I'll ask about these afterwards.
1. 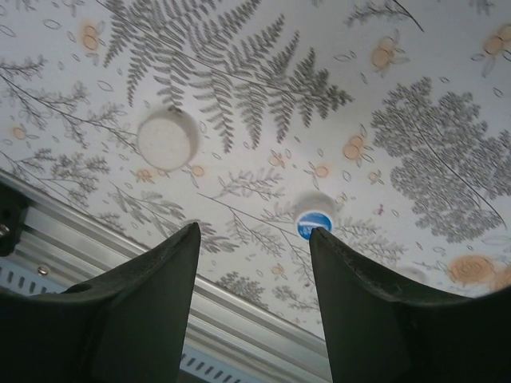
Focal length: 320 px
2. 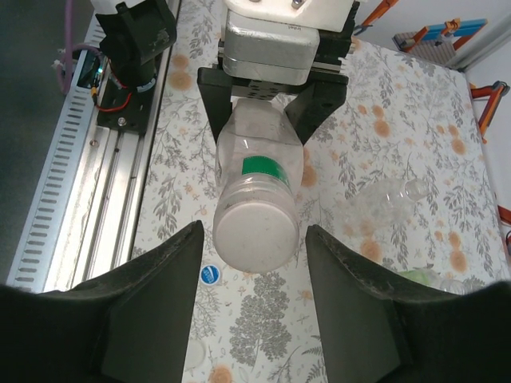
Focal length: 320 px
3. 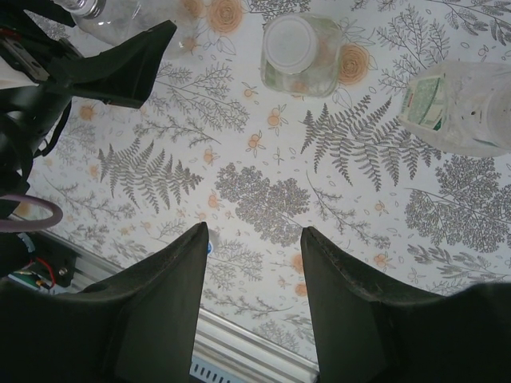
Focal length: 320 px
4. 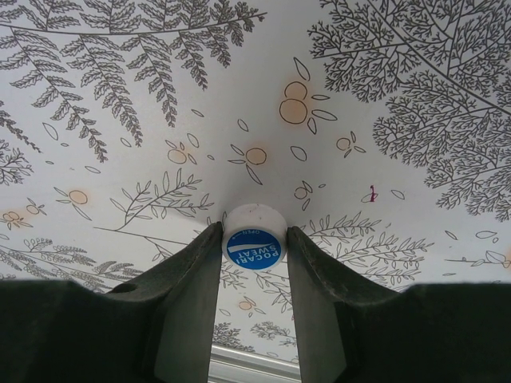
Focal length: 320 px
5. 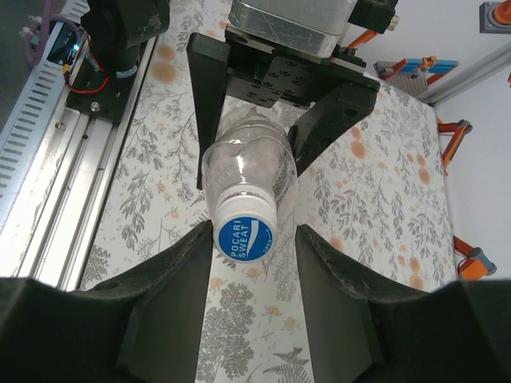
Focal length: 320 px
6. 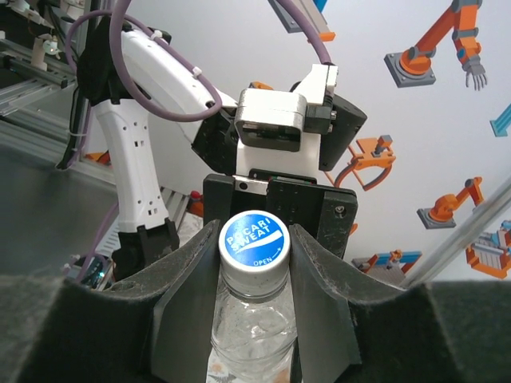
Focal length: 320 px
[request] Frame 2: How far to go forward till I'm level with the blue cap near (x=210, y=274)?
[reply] 10.9 cm.
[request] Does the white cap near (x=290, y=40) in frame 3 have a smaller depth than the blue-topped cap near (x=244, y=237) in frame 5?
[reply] No.
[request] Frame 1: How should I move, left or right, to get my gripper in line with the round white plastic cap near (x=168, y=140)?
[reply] Left.
